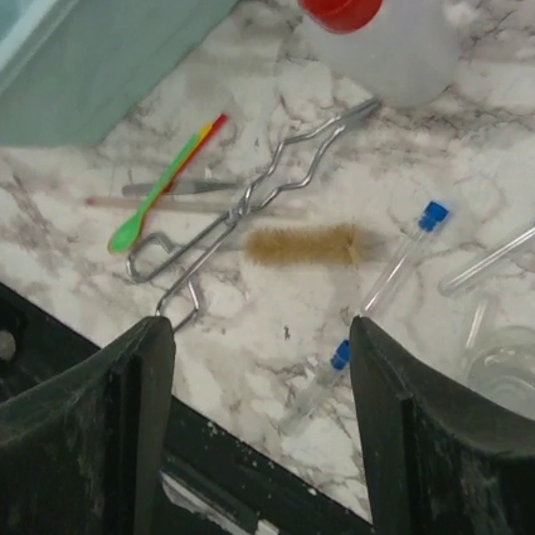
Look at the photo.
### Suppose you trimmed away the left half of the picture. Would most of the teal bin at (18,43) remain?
No.

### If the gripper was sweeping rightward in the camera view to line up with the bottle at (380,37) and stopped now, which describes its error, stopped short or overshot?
Stopped short.

